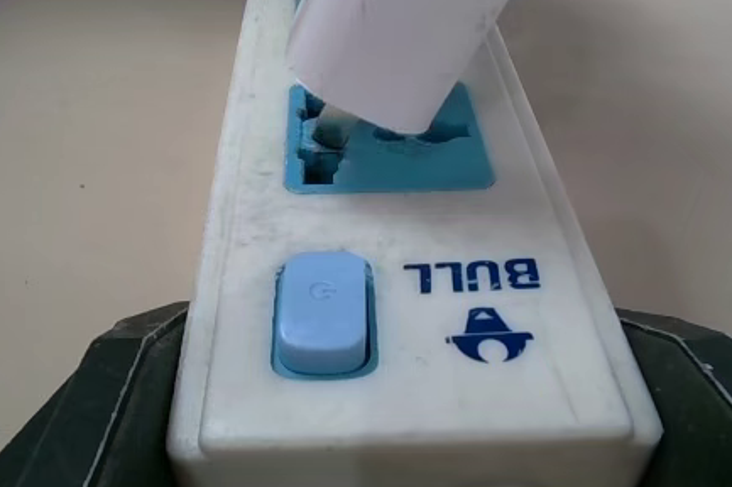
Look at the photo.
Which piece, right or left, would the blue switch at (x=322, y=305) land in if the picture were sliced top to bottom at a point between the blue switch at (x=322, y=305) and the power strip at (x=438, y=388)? left
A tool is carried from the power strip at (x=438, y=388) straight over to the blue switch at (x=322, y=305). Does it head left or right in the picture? left
